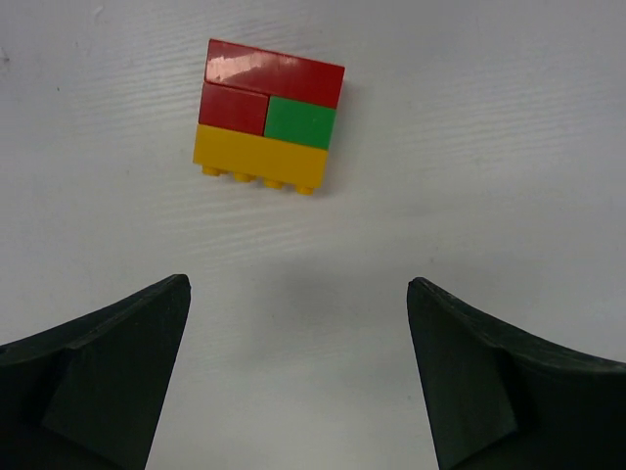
**Question:** How far off is the surface at (291, 277) from whoever took this picture?
**Answer:** 8.9 inches

**Question:** At what distance from the camera does the surface at (411, 343) appear?
**Answer:** 9.2 inches

**Question:** What's the distance from my viewpoint to the surface at (460, 69)?
**Answer:** 7.8 inches

**Question:** please estimate depth for the surface at (348, 68)
**Answer:** 7.8 inches

**Question:** Depth estimate for the surface at (169, 426), please.
**Answer:** 10.0 inches

**Question:** Estimate how far the surface at (348, 68) lies from the surface at (411, 343) in the physical scene.
**Answer:** 6.4 inches

**Question:** 20 inches: is the surface at (485, 238) farther than that from the camera?
**Answer:** no

**Question:** Given 10 inches, is the surface at (129, 178) nearer the camera than that?
**Answer:** yes

